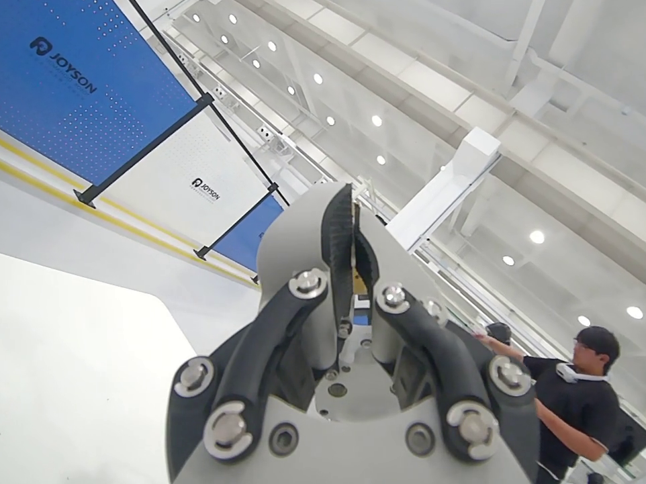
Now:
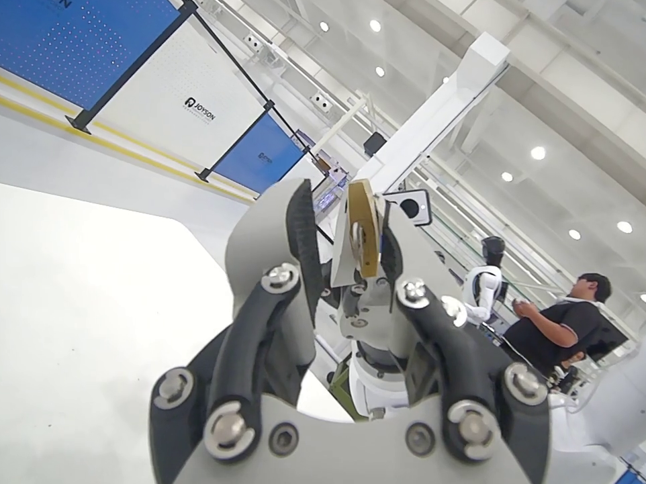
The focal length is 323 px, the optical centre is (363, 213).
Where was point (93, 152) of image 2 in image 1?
[94, 225]
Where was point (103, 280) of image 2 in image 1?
[57, 358]
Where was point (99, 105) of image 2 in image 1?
[108, 182]
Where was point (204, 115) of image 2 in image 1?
[209, 195]
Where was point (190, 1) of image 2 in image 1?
[208, 94]
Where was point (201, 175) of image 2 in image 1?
[199, 253]
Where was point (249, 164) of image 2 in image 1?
[249, 243]
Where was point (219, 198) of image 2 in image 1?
[214, 276]
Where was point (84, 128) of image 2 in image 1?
[89, 202]
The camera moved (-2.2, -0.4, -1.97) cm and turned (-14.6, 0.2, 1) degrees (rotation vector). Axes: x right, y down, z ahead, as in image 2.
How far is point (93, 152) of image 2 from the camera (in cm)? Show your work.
In image 1: (94, 225)
Lens distortion: too large to triangulate
Estimated depth ≈ 190.4 cm
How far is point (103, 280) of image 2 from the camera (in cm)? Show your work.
In image 1: (57, 358)
Lens distortion: too large to triangulate
Estimated depth ≈ 40.3 cm
